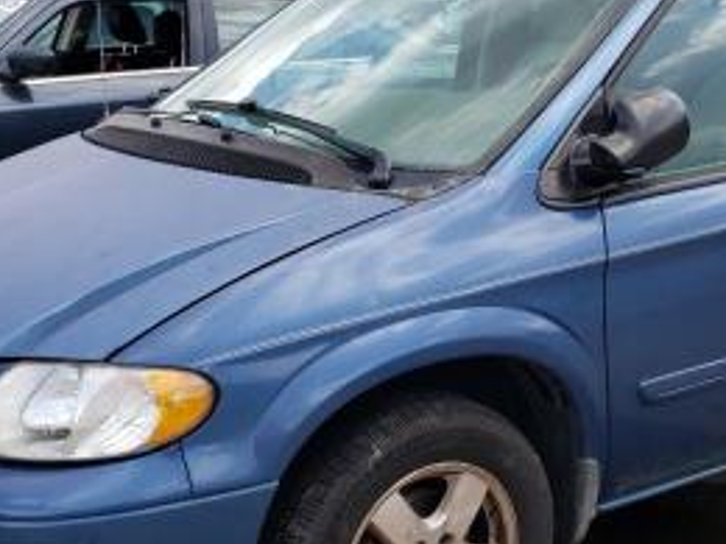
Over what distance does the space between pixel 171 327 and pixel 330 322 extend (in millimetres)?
318

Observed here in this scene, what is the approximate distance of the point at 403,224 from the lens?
10.4 feet

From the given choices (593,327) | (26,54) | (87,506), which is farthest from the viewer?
(26,54)

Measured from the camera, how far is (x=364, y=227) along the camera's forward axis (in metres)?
3.16

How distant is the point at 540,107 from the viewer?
340cm

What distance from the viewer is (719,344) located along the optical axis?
356 cm

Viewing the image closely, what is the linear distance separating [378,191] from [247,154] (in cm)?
43

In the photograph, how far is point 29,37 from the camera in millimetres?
6870

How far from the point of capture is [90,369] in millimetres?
2917

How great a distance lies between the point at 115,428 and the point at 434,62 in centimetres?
138

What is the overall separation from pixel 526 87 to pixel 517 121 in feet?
0.43

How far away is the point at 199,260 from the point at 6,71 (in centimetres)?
396

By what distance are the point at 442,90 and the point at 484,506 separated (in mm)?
1049

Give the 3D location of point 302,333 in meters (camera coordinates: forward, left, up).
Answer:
(2.97, 0.12, -0.12)

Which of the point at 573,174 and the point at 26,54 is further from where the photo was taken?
the point at 26,54

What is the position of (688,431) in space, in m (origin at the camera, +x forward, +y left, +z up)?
(3.60, -0.82, -0.40)

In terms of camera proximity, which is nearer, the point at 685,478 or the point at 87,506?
the point at 87,506

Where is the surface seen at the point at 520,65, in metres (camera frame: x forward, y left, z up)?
(3.58, -0.39, 0.51)

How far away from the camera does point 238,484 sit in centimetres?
291

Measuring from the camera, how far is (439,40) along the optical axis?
12.6ft

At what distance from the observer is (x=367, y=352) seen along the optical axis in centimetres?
302

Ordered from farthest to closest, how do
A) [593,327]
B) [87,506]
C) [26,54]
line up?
1. [26,54]
2. [593,327]
3. [87,506]

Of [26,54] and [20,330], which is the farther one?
[26,54]
